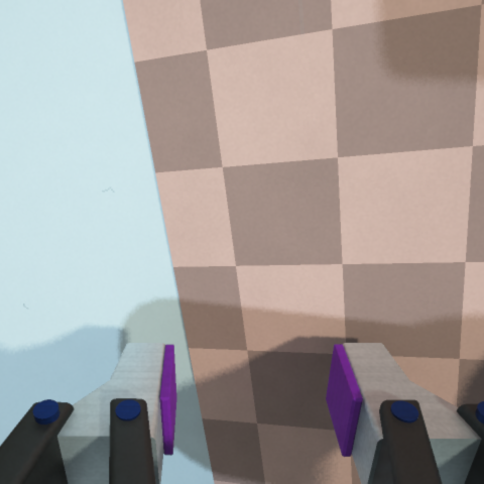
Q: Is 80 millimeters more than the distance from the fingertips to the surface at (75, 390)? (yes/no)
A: yes
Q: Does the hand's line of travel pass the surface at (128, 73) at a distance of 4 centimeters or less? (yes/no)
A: no
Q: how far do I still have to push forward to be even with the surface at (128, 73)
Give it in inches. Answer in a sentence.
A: Along the gripper's pointing direction, the surface at (128, 73) lies ahead of the fingertips by 0.9 inches.
